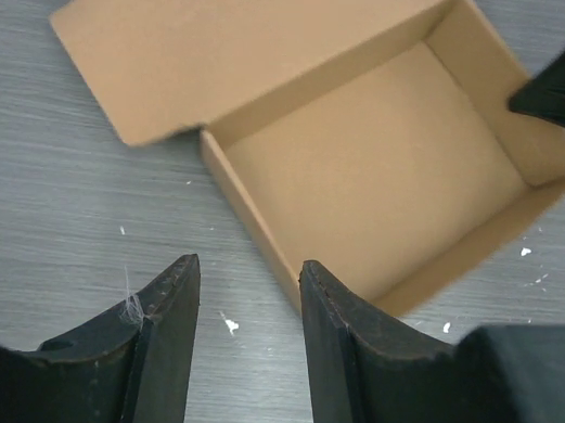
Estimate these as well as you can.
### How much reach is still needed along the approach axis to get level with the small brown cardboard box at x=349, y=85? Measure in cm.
26.8 cm

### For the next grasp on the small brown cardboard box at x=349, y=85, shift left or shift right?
Right

